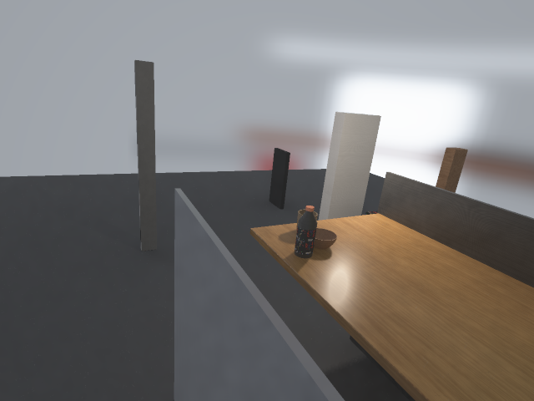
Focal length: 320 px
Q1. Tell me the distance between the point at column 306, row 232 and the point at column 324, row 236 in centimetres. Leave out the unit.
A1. 20.8

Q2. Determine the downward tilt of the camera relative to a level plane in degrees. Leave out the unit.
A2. 18

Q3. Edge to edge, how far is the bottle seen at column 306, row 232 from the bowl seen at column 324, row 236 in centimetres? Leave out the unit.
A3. 2.1

